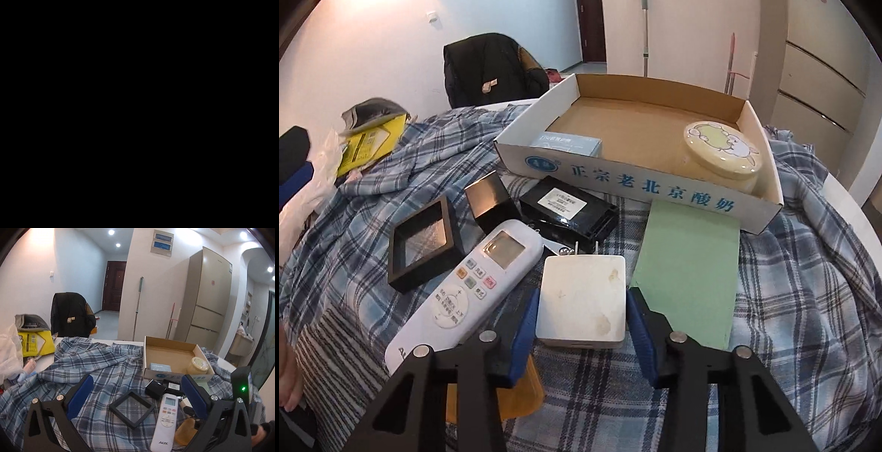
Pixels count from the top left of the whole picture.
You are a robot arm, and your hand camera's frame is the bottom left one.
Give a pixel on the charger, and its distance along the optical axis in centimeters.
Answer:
[186,402], 20.1 centimeters

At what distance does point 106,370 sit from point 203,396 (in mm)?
274

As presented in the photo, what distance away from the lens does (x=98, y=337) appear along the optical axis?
204.5 centimetres

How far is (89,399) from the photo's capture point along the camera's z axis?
19.3 centimetres

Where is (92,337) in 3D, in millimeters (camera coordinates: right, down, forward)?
(-918, -143, 2032)

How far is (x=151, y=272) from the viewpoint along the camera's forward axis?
51.14 inches

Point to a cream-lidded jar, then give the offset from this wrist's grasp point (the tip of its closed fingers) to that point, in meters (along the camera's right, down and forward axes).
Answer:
[197,366], offset (0.191, 0.034, 0.159)

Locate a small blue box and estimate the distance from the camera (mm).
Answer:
(160, 367), 306 mm

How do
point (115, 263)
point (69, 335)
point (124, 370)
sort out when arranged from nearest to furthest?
1. point (124, 370)
2. point (69, 335)
3. point (115, 263)

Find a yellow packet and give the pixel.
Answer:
(34, 342)

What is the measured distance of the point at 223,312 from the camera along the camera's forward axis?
101.6cm

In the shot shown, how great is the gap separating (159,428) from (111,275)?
14.850ft

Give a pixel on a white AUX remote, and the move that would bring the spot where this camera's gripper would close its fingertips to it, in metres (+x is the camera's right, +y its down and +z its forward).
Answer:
(165, 415), offset (0.057, 0.110, 0.044)

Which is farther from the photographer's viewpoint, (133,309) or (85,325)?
(133,309)

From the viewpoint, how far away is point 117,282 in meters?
3.588

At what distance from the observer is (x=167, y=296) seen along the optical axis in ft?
4.763

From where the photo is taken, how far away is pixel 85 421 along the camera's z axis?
14.1cm

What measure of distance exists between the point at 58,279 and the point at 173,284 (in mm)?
2016

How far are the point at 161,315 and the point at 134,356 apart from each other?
1372 millimetres

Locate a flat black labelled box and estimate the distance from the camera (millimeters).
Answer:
(173, 385), 253 millimeters

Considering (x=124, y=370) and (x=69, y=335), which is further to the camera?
(x=69, y=335)

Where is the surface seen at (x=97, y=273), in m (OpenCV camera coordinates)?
(-1.360, -2.399, 2.829)

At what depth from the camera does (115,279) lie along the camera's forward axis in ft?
11.631
